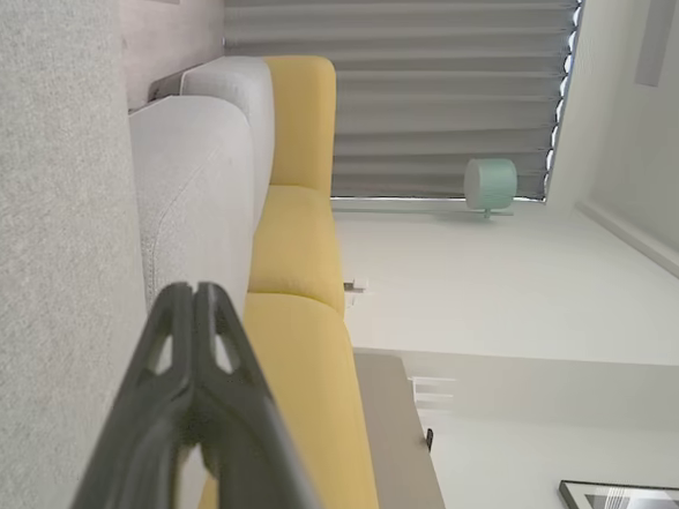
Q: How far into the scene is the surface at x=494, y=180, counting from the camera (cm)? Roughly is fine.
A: 337 cm.
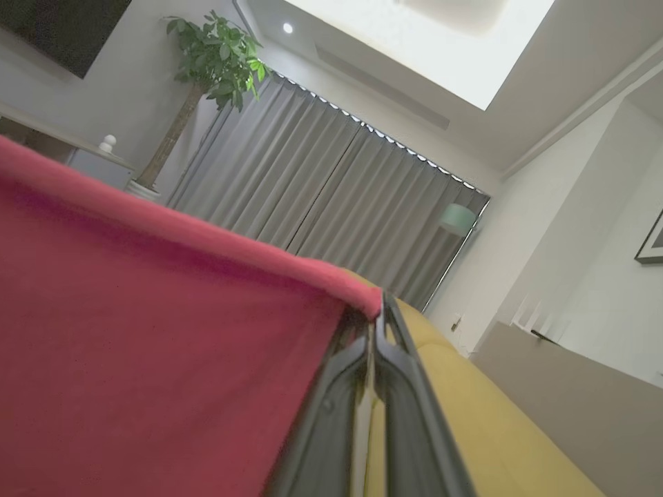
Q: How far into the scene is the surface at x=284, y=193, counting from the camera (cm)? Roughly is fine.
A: 375 cm.
